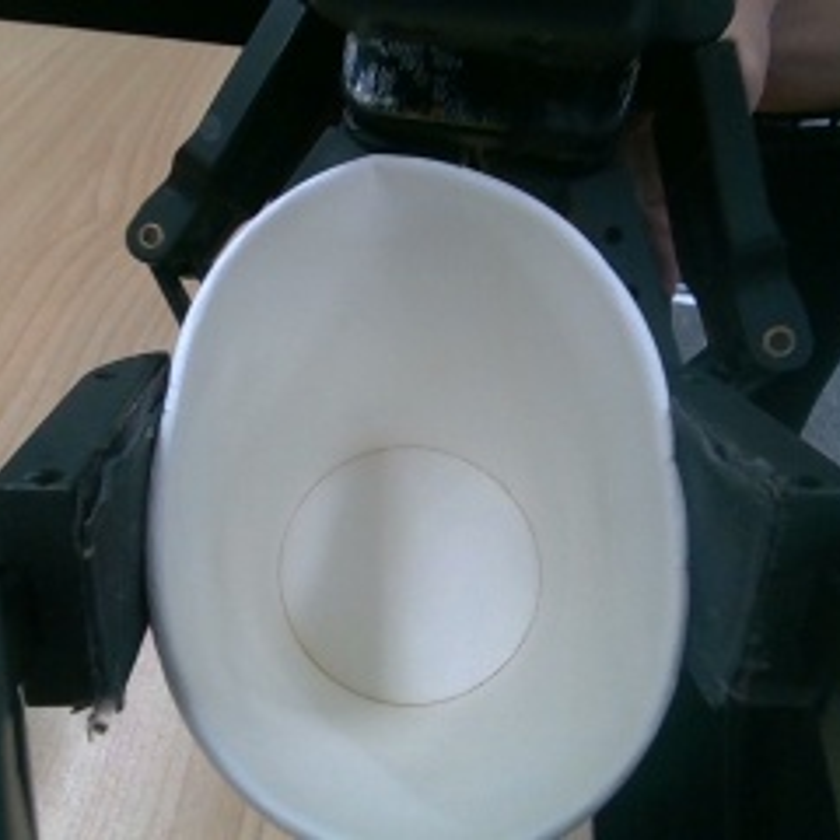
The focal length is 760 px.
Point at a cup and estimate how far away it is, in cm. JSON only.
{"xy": [411, 526], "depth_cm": 12.5}
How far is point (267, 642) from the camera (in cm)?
10.9
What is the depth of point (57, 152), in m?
0.392
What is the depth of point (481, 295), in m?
0.103
